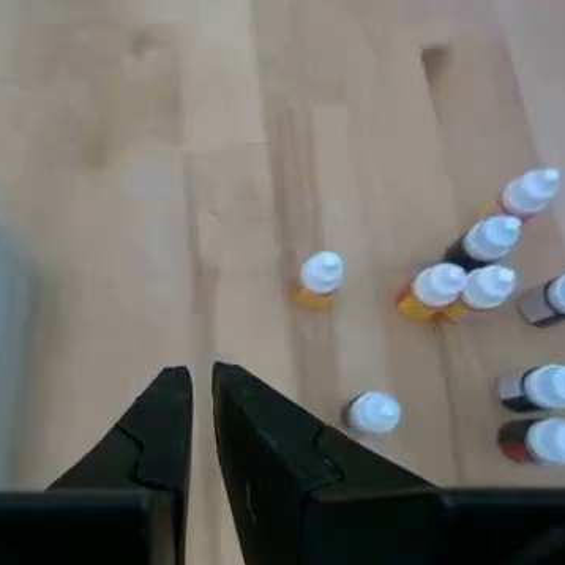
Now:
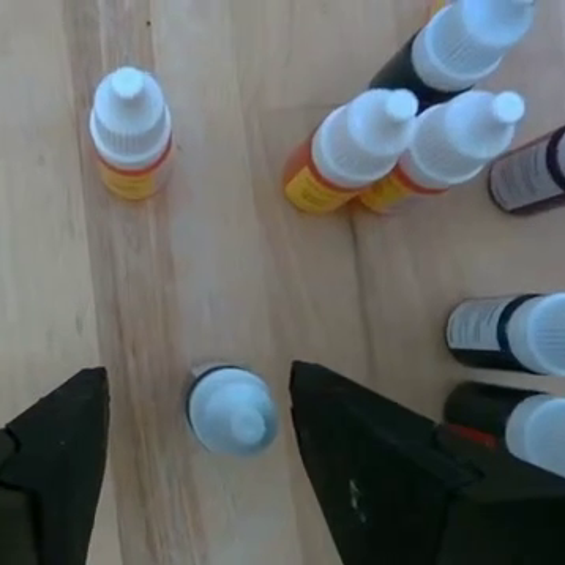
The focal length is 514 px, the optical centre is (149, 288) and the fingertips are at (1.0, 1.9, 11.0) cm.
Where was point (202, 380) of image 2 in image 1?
[352, 405]
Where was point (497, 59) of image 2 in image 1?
[506, 249]
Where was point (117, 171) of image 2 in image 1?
[313, 295]
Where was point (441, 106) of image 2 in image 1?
[477, 271]
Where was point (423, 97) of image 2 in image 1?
[468, 267]
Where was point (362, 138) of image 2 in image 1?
[437, 285]
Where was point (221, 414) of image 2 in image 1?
[365, 421]
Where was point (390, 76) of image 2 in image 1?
[454, 251]
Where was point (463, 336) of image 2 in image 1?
[505, 392]
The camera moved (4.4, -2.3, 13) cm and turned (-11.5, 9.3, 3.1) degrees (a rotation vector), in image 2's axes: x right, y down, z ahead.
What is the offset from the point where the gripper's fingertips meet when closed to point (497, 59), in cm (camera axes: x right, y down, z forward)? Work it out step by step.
Match in image 1: (506, 249)
Lens distortion: small
With the camera's turn undone = (506, 249) rotated by (11.5, -9.3, -3.1) degrees = (399, 134)
Parallax in x = 399 − 497 = -98 px
Pixels from centre = 399 − 149 = 250 px
Depth = (focal length × move right − pixels from centre × move ahead) ÷ parallax = (514 × 4.4 − 250 × 13) ÷ (-98) = (2261.6 − 3250) ÷ (-98) = -988.4 ÷ (-98) = 10.1 cm
Right of the camera ≈ 7.0 cm
Down from the camera ≈ -4.6 cm
Offset = (right, down, depth) − fingertips = (7.0, -4.6, 10.1) − (1.0, 1.9, 11.0) = (6.0, -6.5, -0.9) cm
Between the fingers? no
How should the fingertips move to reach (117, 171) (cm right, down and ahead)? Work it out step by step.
Match in image 1: (313, 295)
Lens distortion: small
With the camera's turn undone = (313, 295) rotated by (11.5, -9.3, -3.1) degrees = (224, 186)
Parallax in x = 224 − 117 = 107 px
Pixels from centre = 224 − 149 = 75 px
Depth = (focal length × move right − pixels from centre × move ahead) ÷ parallax = (514 × 4.4 − 75 × 13) ÷ 107 = (2261.6 − 975) ÷ 107 = 1286.6 ÷ 107 = 12.0 cm
Right of the camera = (x − centre x) × depth ÷ focal length = (117 − 149) × 12.0 ÷ 514 = -0.7 cm
Down from the camera = (y − centre y) × depth ÷ focal length = (171 − 288) × 12.0 ÷ 514 = -2.7 cm
Offset = (right, down, depth) − fingertips = (-0.7, -2.7, 12.0) − (1.0, 1.9, 11.0) = (-1.7, -4.6, 1.0) cm
Between the fingers? no
